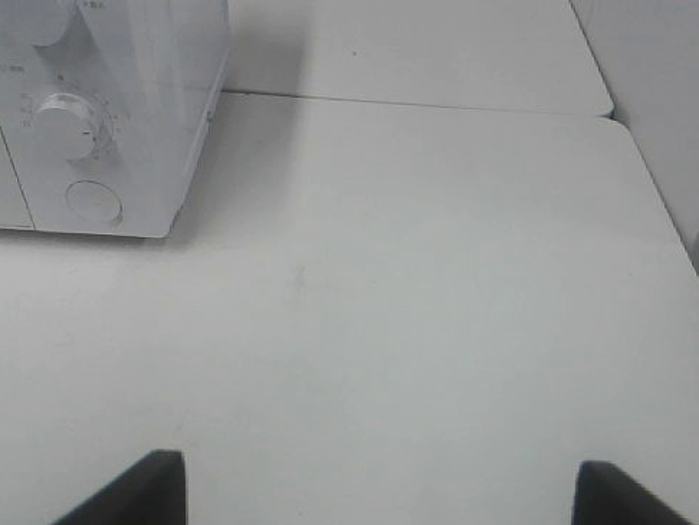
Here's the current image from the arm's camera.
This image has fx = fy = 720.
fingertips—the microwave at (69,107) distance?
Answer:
About 39.7 cm.
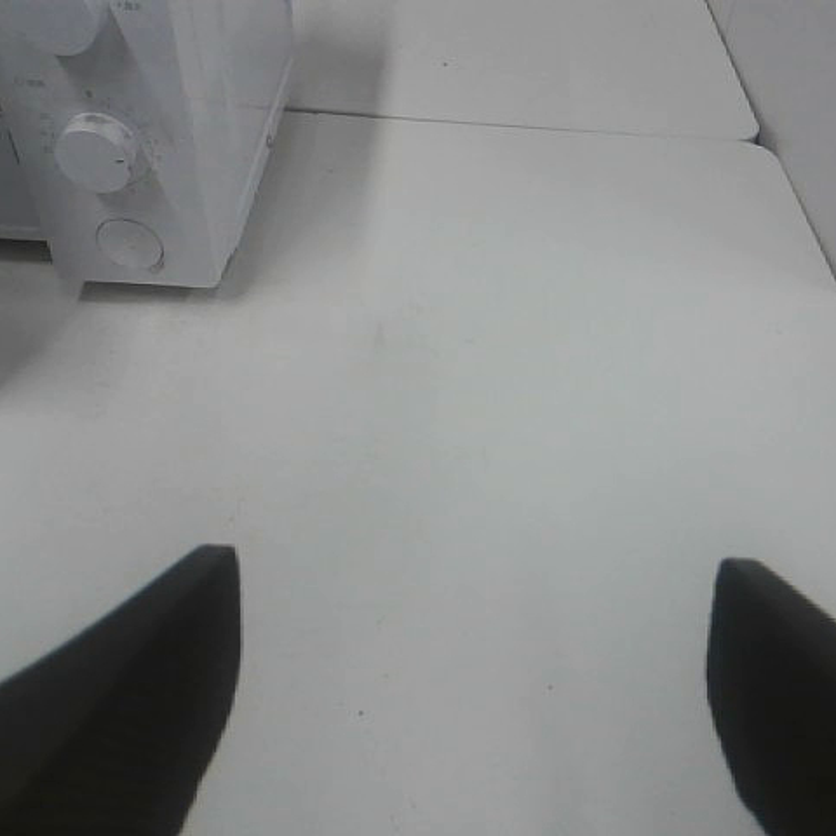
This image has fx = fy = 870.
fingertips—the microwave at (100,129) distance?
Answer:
About 39.9 cm.
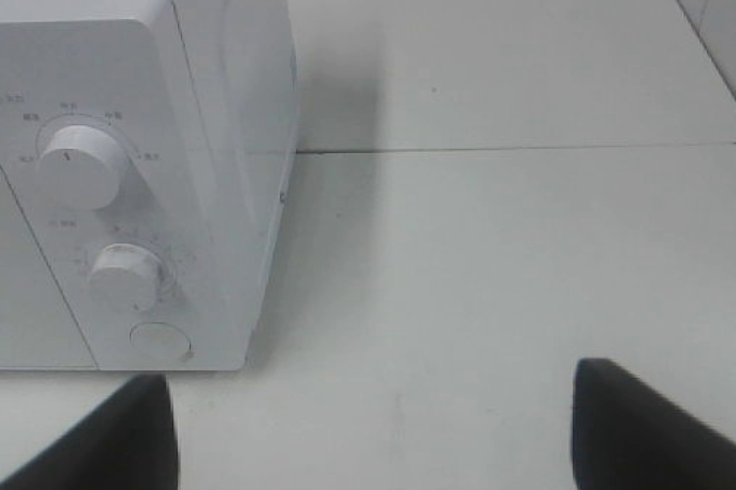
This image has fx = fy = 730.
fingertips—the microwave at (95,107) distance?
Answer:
About 25.0 cm.
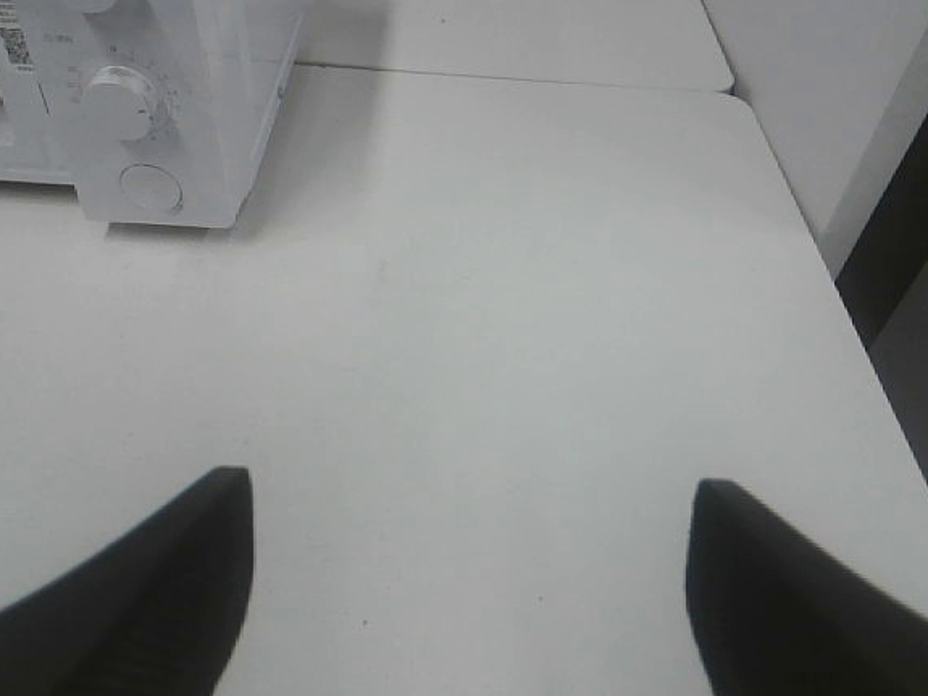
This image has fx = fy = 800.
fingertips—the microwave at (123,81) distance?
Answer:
About 39.9 cm.
